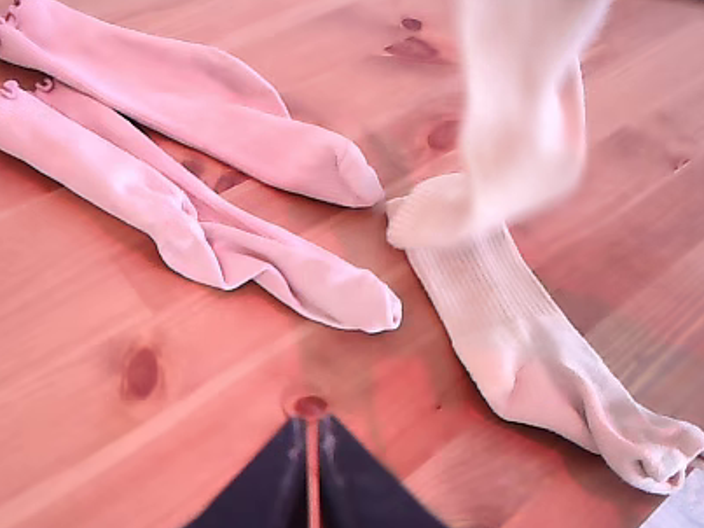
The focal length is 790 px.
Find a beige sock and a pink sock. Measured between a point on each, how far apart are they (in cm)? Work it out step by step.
Beige sock: at (531, 366), depth: about 40.3 cm
Pink sock: at (210, 242), depth: about 41.6 cm
Offset across the image: about 17.7 cm
Depth offset = 41.6 - 40.3 = 1.3 cm
Distance = sqrt(offset across the image^2 + depth offset^2) = sqrt(17.7^2 + 1.3^2) = 17.7 cm
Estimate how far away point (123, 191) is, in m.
0.408
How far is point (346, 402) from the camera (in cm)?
39.6
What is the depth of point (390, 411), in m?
0.399
